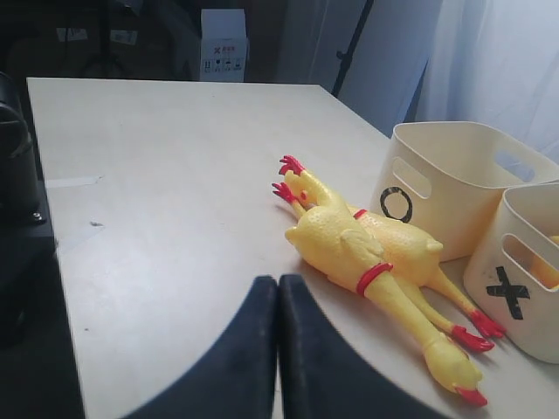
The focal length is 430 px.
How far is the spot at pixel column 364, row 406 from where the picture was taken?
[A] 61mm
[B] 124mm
A
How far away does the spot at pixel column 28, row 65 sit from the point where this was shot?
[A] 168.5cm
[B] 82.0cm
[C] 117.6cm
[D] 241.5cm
A
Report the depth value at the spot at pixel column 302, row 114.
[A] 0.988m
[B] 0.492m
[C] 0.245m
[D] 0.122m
A
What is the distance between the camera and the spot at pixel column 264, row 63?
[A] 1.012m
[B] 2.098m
B
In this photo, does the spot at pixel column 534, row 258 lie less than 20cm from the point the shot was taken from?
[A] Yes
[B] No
B
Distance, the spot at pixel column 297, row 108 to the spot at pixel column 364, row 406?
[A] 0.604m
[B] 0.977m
B
